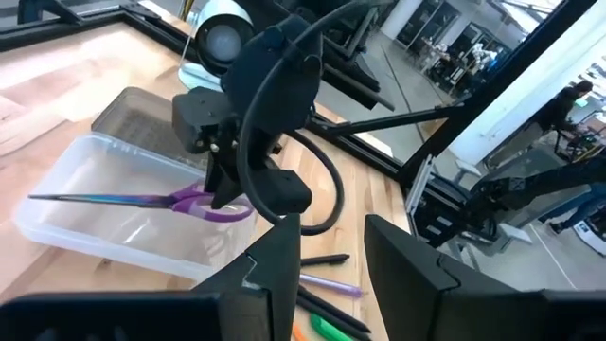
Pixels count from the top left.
in the image, relative to the scissors near (190, 200), is the black pen near (347, 321) left or right? Format: JSON
Answer:
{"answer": "right"}
The scissors near (190, 200) doesn't move. Which direction in the frame, up or down, does the black pen near (347, 321) have to travel to reach it? Format: JSON
Answer:
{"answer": "up"}
